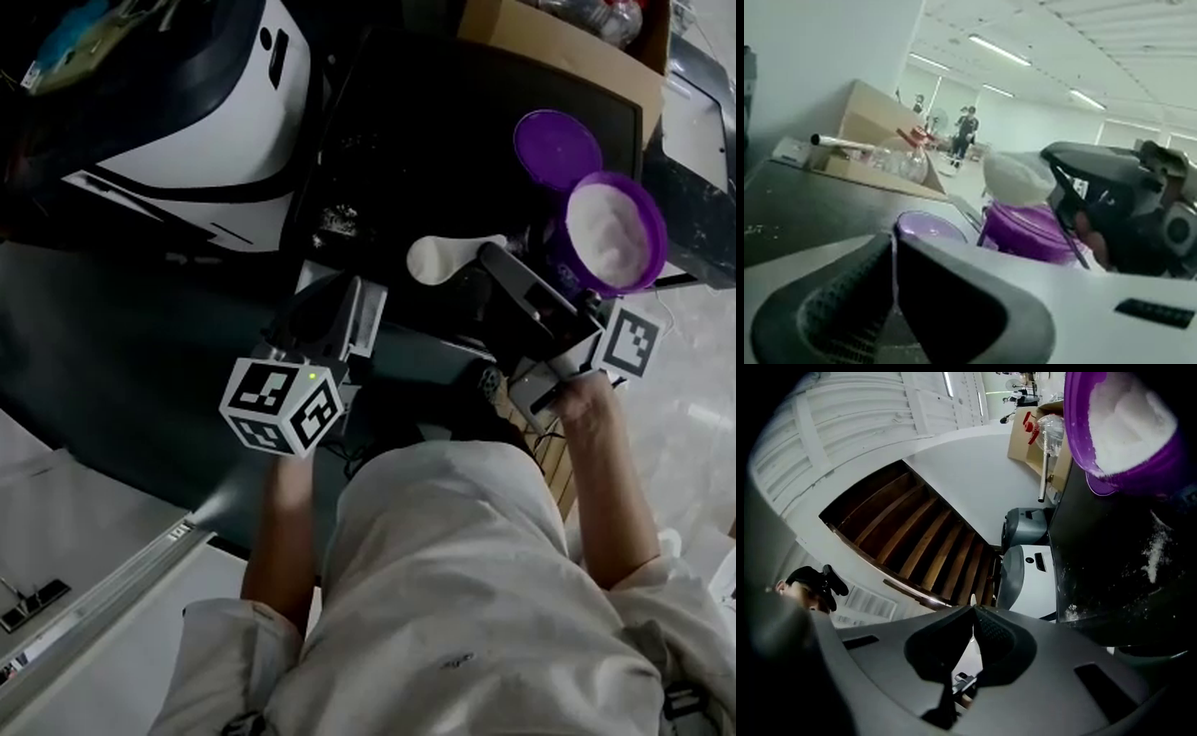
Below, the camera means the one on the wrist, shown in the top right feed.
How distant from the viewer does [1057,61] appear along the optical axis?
400.2cm

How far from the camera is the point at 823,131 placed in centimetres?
133.3

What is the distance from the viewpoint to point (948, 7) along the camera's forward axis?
9.975 ft

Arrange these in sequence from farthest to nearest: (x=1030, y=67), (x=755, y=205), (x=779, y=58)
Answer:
(x=1030, y=67)
(x=779, y=58)
(x=755, y=205)

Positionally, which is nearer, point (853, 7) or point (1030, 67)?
point (853, 7)

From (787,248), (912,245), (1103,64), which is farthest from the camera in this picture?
(1103,64)

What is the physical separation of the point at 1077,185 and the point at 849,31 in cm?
151.1

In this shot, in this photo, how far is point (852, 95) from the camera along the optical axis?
1.25 m

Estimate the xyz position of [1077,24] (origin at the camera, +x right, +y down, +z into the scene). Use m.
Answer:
(1.449, -1.820, 2.724)

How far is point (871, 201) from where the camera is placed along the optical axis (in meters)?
0.58

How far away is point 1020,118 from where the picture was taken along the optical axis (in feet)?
19.60

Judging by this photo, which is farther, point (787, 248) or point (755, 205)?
point (755, 205)

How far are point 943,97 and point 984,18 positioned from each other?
2.62 metres

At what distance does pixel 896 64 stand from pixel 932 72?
446.2 cm

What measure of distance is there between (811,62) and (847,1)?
44.7cm

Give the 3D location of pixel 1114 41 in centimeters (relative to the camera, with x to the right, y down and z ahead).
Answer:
(196.1, -162.9, 281.4)

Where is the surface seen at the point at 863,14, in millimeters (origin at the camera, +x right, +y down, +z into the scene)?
(-599, -1002, 1150)

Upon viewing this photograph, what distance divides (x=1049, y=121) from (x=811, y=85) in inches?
216.35

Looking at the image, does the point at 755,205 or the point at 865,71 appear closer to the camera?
the point at 755,205

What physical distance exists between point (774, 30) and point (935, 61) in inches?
184.30

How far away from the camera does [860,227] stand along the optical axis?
458 millimetres

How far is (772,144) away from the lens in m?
1.18

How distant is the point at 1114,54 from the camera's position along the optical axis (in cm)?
318.0
